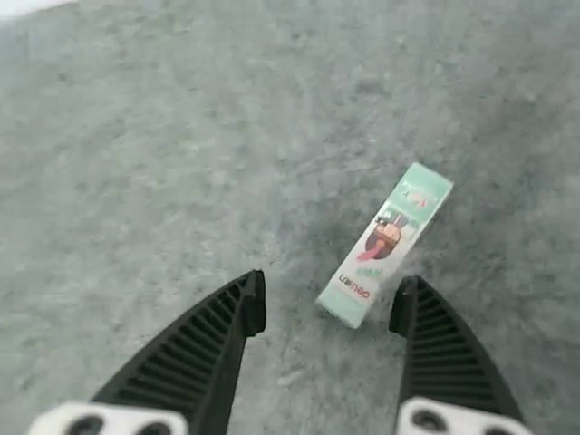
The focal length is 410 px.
Q: What is the depth value of pixel (391, 377)?
A: 14.2 cm
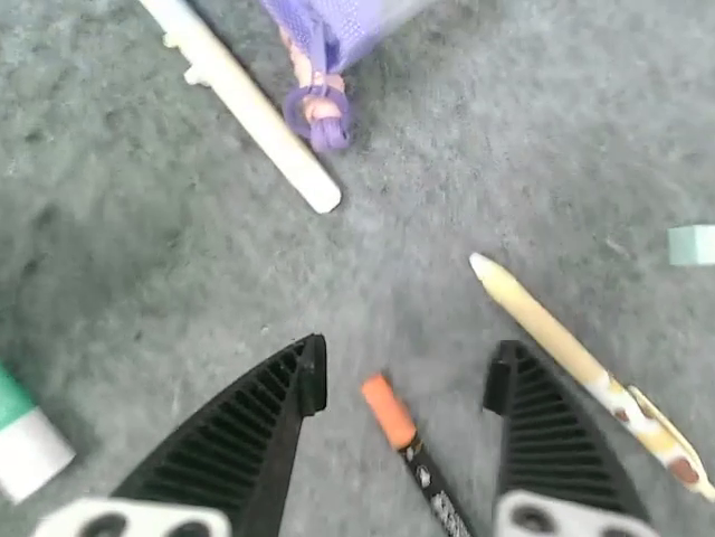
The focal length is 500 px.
Q: What is the depth value of pixel (383, 454)?
A: 19.2 cm
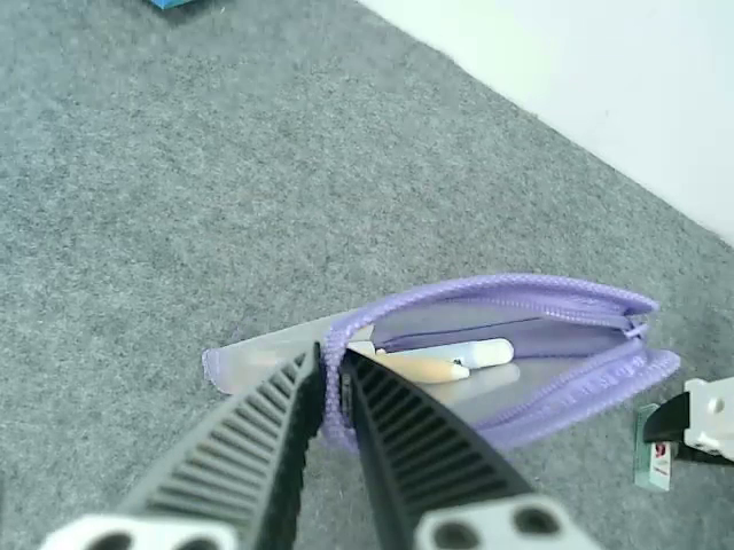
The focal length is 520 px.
Q: What is the depth value of pixel (414, 36)?
A: 49.0 cm
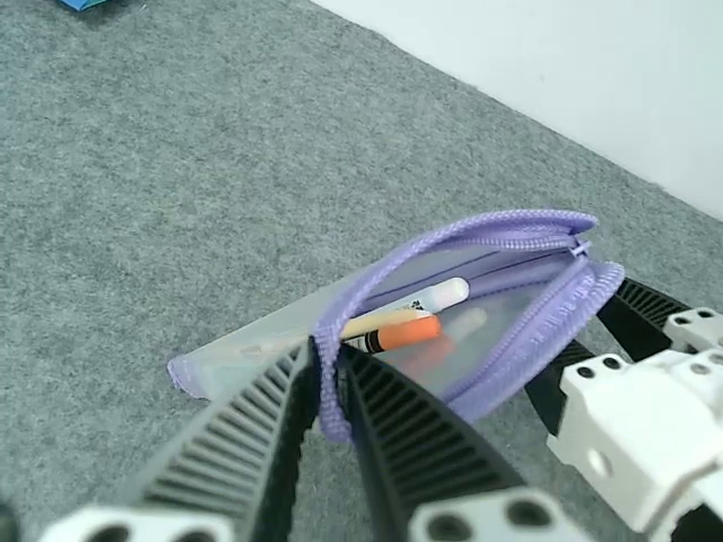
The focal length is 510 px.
Q: What is the depth value of pixel (166, 401)?
A: 28.8 cm
